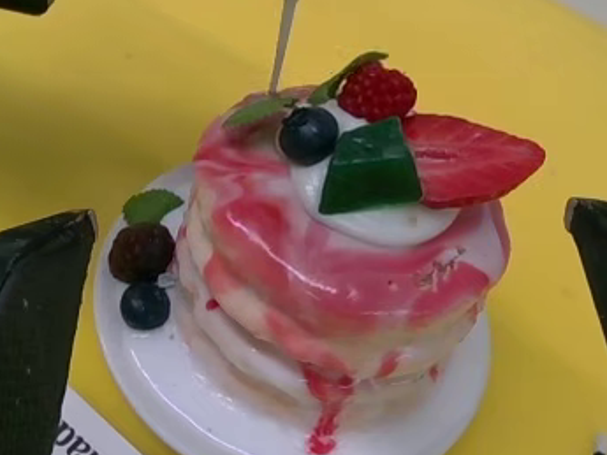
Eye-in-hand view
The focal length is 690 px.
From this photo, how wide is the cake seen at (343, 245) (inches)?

3.2

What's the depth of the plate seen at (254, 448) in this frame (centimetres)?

17.8

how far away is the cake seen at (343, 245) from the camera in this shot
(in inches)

6.1

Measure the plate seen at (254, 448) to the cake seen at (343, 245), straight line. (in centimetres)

6.3

